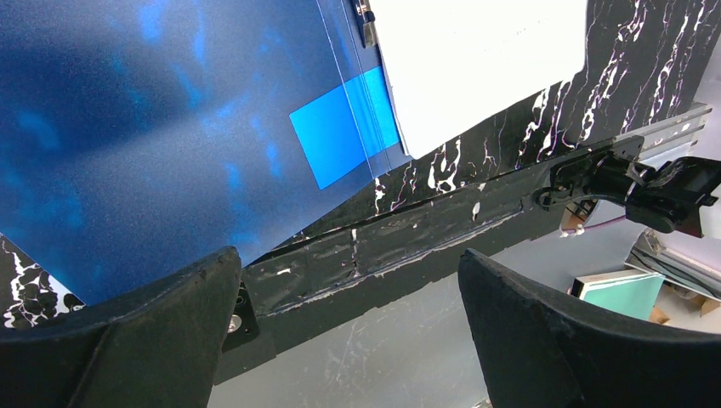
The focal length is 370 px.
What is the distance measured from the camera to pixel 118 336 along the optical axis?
0.072 metres

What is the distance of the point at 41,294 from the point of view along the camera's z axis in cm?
25.0

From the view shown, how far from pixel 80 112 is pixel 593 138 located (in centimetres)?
56.9

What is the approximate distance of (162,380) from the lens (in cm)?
8.8

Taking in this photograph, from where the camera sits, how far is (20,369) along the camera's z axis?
2.03 inches

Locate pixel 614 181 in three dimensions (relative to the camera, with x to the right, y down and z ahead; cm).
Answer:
(35.0, -3.5, 48.8)

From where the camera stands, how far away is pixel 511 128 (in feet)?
1.343

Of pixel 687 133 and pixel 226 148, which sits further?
pixel 687 133

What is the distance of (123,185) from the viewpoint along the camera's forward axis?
0.805 feet

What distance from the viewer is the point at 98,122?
0.733 feet

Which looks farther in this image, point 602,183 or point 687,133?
point 687,133

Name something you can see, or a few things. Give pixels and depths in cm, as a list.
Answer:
- folder (154, 127): 23.9 cm
- files (485, 59): 34.1 cm

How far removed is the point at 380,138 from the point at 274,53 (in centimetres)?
11.7

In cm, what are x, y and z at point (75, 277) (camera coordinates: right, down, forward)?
(-19.6, 4.9, 25.5)

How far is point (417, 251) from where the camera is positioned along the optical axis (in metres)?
0.426

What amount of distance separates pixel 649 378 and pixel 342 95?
270mm

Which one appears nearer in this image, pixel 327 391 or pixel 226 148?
pixel 226 148

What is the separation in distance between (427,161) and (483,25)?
0.428 ft
